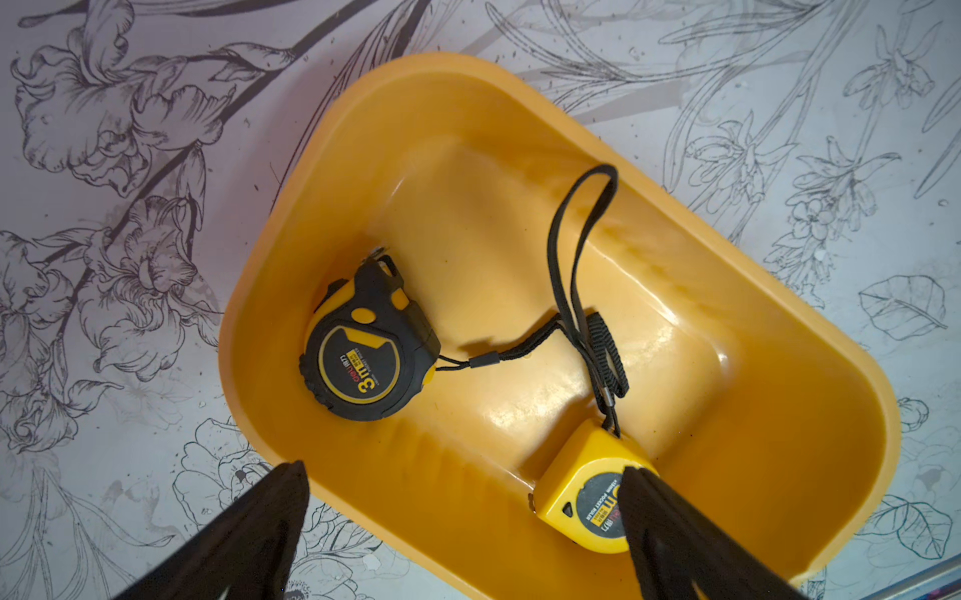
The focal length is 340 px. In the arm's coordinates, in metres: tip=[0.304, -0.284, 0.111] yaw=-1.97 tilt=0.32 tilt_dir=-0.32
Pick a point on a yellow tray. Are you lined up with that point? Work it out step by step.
Yellow tray: at (442, 163)
Going straight down, the gripper lands at: (472, 367)
Gap right in the image ≈ -0.015 m
Gap up in the image ≈ 0.101 m
Image right, in the arm's axes = (cos(yaw), sin(yaw)) = (cos(-1.97), sin(-1.97)) = (-0.389, -0.921)
Image up, in the arm's axes = (-sin(yaw), cos(yaw)) = (0.921, -0.389)
Move = gap right × image right + gap up × image up = -0.015 × (-0.389, -0.921) + 0.101 × (0.921, -0.389) = (0.099, -0.025) m
Target = tip + move = (0.304, -0.284) + (0.099, -0.025) = (0.403, -0.309) m
Distance to move = √(0.099² + (-0.025)²) = 0.102 m
Lined up (within 0.02 m)? 0.102 ≥ 0.02, so no
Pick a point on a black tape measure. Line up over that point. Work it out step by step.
Black tape measure: at (372, 346)
Going straight down, the gripper lands at: (472, 367)
Gap right in the image ≈ -0.045 m
Gap up in the image ≈ 0.020 m
Image right, in the arm's axes = (cos(yaw), sin(yaw)) = (cos(-1.97), sin(-1.97)) = (-0.389, -0.921)
Image up, in the arm's axes = (-sin(yaw), cos(yaw)) = (0.921, -0.389)
Move = gap right × image right + gap up × image up = -0.045 × (-0.389, -0.921) + 0.020 × (0.921, -0.389) = (0.036, 0.034) m
Target = tip + move = (0.304, -0.284) + (0.036, 0.034) = (0.340, -0.250) m
Distance to move = √(0.036² + 0.034²) = 0.050 m
Lined up to begin with (within 0.02 m)? 0.050 ≥ 0.02, so no
